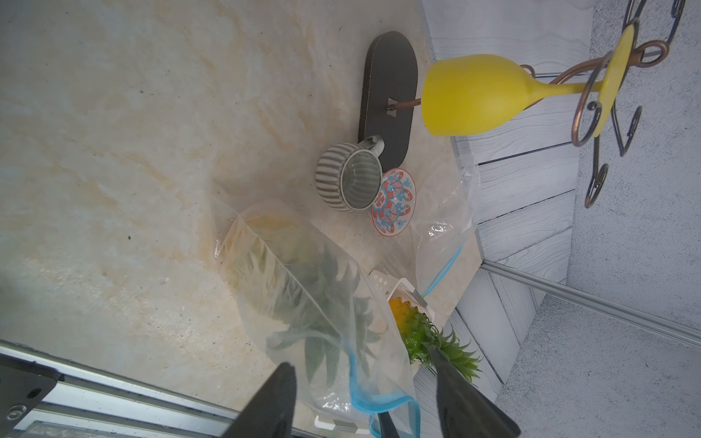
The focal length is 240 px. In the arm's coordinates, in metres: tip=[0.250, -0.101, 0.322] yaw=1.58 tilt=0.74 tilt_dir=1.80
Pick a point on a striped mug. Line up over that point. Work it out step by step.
Striped mug: pixel (359, 160)
Going straight down, the gripper lands at: (200, 214)
Error right in the image ≈ 0.212 m
Error up in the image ≈ 0.056 m
Image right, in the arm's axes = (cos(yaw), sin(yaw)) = (cos(1.58), sin(1.58)) = (-0.009, 1.000)
Image up, in the arm's axes = (-sin(yaw), cos(yaw)) = (-1.000, -0.009)
Move = error right * image right + error up * image up = 0.212 * (-0.009, 1.000) + 0.056 * (-1.000, -0.009) = (-0.058, 0.211) m
New position = tip + move = (0.250, -0.101) + (-0.058, 0.211) = (0.192, 0.110) m
Length of the move = sqrt((-0.058)^2 + 0.211^2) = 0.219 m
Lined up already (within 0.02 m)? 0.219 >= 0.02, so no
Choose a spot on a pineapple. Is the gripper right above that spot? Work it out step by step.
Pineapple: pixel (420, 333)
Going straight down, the gripper lands at: (200, 214)
Error right in the image ≈ 0.313 m
Error up in the image ≈ -0.262 m
Image right, in the arm's axes = (cos(yaw), sin(yaw)) = (cos(1.58), sin(1.58)) = (-0.009, 1.000)
Image up, in the arm's axes = (-sin(yaw), cos(yaw)) = (-1.000, -0.009)
Move = error right * image right + error up * image up = 0.313 * (-0.009, 1.000) + (-0.262) * (-1.000, -0.009) = (0.259, 0.315) m
New position = tip + move = (0.250, -0.101) + (0.259, 0.315) = (0.509, 0.214) m
Length of the move = sqrt(0.259^2 + 0.315^2) = 0.408 m
Lined up (within 0.02 m)? 0.408 >= 0.02, so no
